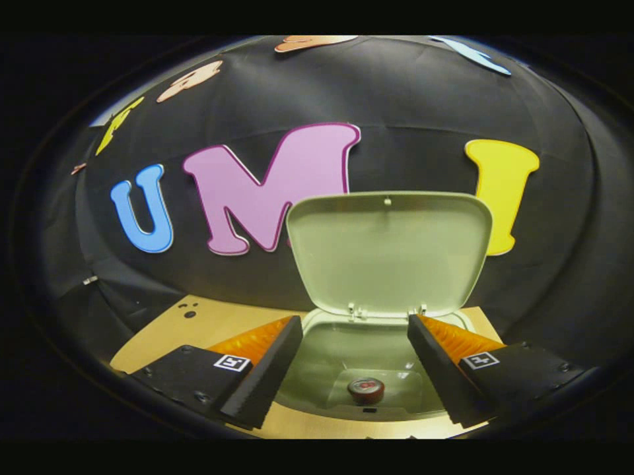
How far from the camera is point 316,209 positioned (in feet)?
0.619

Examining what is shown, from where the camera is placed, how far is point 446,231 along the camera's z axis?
6.30 inches

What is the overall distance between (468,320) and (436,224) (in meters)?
0.160

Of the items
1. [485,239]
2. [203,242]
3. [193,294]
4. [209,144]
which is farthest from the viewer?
[193,294]

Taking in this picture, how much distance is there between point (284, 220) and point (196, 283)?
50.1cm

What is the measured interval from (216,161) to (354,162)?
0.922 feet

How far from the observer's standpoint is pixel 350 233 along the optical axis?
19.2cm

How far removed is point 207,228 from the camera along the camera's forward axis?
0.440 meters

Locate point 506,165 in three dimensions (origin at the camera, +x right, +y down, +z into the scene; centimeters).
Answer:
(33.2, -17.1, 20.6)

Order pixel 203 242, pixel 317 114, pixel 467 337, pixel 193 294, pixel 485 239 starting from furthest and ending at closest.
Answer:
pixel 193 294
pixel 203 242
pixel 317 114
pixel 485 239
pixel 467 337

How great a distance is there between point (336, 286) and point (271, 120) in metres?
0.326

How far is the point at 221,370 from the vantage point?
0.192 ft

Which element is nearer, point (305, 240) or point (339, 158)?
point (305, 240)

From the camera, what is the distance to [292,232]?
0.207m

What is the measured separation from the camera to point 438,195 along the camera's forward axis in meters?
0.147

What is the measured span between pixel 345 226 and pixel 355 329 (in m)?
0.167

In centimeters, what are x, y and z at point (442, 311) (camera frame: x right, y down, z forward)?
(15.7, 10.6, 20.0)

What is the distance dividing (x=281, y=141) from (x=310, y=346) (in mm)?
366

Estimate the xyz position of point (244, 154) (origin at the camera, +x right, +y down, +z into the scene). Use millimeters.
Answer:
(-146, -180, 324)

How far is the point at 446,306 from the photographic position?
0.197 metres

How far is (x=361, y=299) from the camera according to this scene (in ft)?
0.761

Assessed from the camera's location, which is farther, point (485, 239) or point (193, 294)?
point (193, 294)

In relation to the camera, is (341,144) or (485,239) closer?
(485,239)
